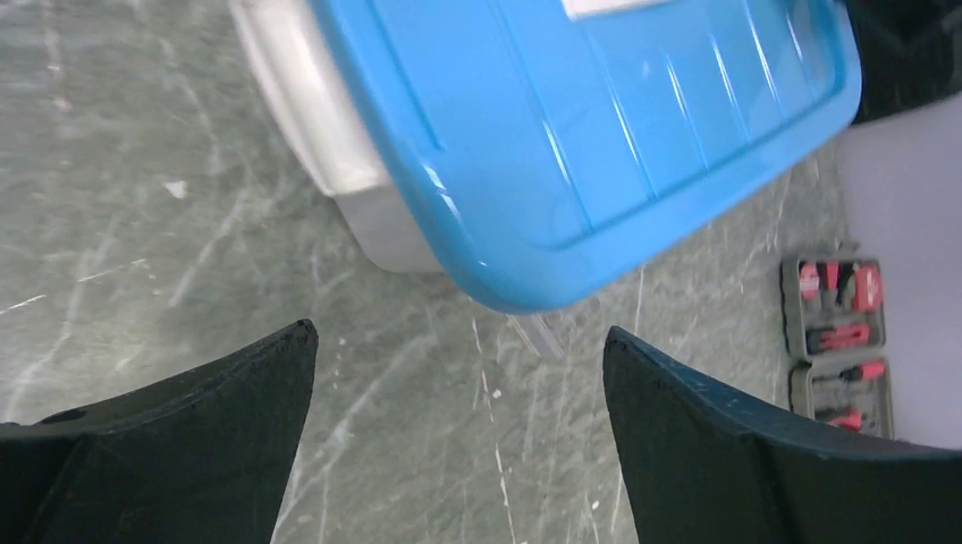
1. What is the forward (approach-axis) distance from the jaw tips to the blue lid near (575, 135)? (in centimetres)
Close to 9.2 centimetres.
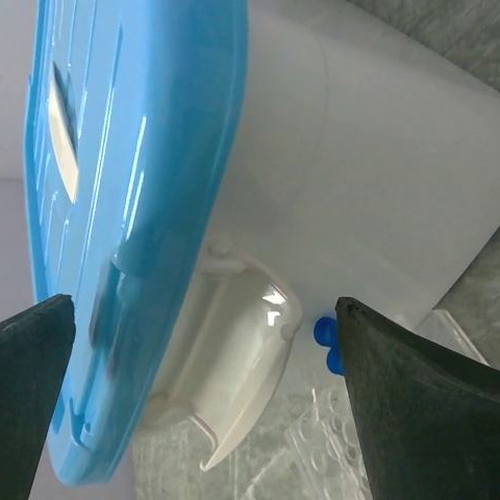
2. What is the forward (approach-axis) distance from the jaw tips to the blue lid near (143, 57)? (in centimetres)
Close to 1.6 centimetres.
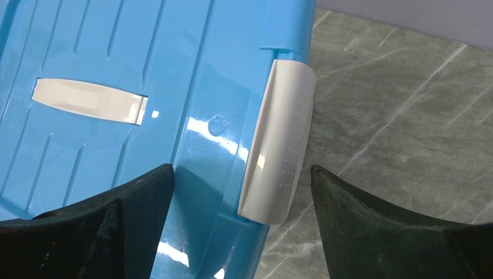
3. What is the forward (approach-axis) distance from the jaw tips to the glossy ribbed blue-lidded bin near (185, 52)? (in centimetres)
Close to 6.3 centimetres.
